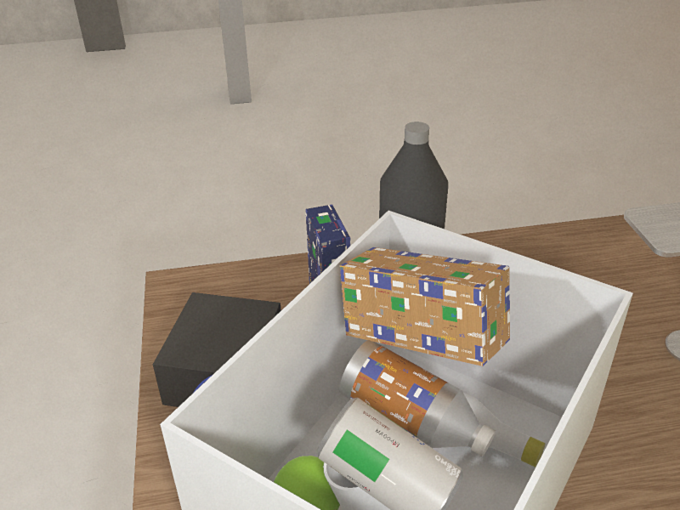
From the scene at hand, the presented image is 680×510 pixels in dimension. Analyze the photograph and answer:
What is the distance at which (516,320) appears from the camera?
2.854 feet

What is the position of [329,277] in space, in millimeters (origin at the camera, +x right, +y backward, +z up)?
(-12, -808, -25)

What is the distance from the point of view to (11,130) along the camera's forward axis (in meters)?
2.917

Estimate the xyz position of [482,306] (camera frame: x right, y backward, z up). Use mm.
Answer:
(138, -700, -50)

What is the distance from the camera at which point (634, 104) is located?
9.925 ft

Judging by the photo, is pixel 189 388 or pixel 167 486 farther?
pixel 189 388

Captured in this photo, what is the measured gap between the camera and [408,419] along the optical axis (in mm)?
744

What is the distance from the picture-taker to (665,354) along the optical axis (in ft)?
3.277

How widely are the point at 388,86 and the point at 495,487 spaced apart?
2.583 metres

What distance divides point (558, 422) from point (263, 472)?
1.217 ft

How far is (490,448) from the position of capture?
2.867 ft

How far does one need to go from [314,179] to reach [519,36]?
169.4 centimetres

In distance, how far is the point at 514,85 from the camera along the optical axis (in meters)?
3.192

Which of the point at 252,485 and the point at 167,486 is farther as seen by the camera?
the point at 167,486

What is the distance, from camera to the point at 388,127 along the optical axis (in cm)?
289.2

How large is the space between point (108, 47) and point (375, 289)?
323.1cm

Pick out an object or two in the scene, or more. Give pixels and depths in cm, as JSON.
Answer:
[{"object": "can", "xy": [388, 461], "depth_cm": 63.0}]

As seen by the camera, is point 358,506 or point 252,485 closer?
point 252,485
